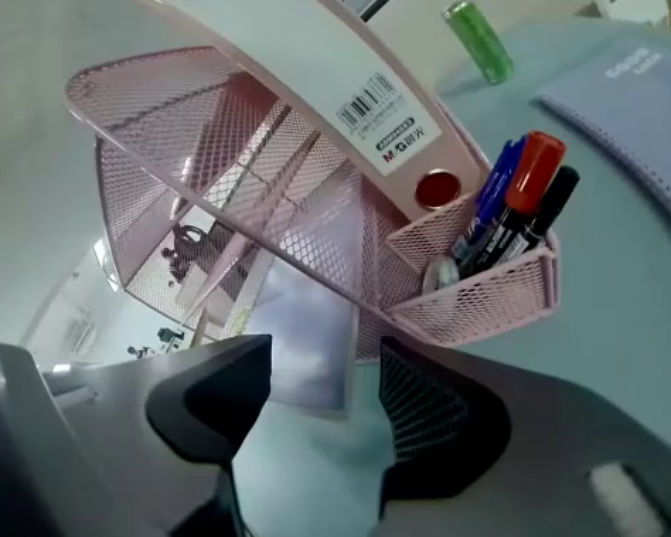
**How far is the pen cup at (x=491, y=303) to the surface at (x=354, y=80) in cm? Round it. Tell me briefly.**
Straight line: 14 centimeters.

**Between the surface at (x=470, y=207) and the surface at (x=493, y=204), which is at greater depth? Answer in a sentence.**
That's the surface at (x=470, y=207).

